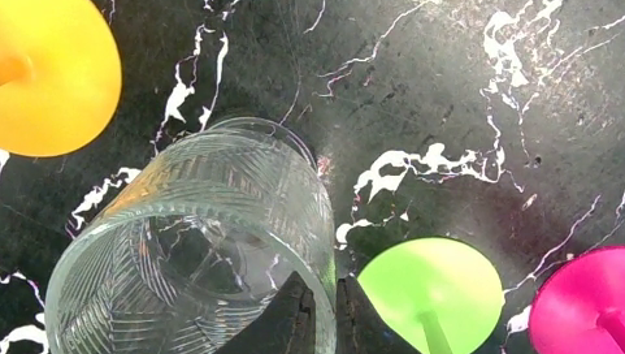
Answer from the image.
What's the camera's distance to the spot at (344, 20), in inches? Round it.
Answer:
9 inches
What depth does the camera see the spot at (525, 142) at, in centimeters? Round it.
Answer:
24 centimeters
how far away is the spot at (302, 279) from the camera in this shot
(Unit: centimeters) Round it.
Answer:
13 centimeters
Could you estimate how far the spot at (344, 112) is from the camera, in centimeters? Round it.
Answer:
23 centimeters
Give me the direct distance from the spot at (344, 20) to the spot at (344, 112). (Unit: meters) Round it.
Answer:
0.04 meters
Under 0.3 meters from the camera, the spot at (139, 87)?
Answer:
yes
